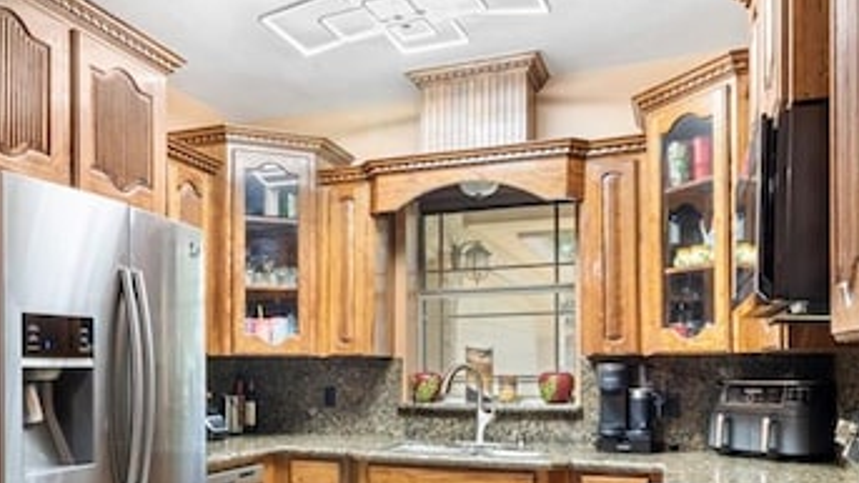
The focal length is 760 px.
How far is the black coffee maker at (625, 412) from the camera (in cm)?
316.8
